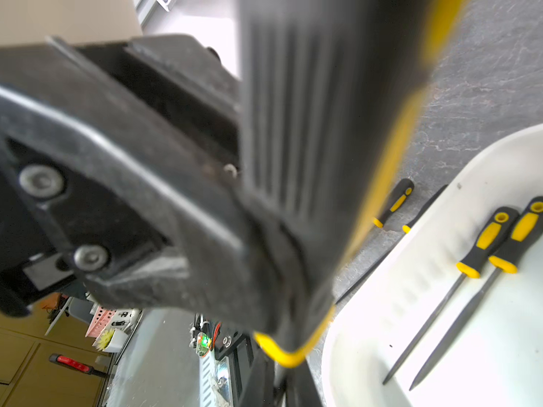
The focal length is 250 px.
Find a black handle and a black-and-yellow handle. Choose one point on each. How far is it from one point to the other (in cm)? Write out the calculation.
Black handle: at (403, 188), depth ≈ 28.4 cm
Black-and-yellow handle: at (494, 234), depth ≈ 19.6 cm
Offset in the image plane ≈ 5.2 cm
Depth offset = 28.4 − 19.6 = 8.8 cm
Total distance = √(offset in the image plane² + depth offset²) = √(5.2² + 8.8²) = 10.2 cm
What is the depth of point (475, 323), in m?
0.19
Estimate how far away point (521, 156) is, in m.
0.18
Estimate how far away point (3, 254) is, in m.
0.07
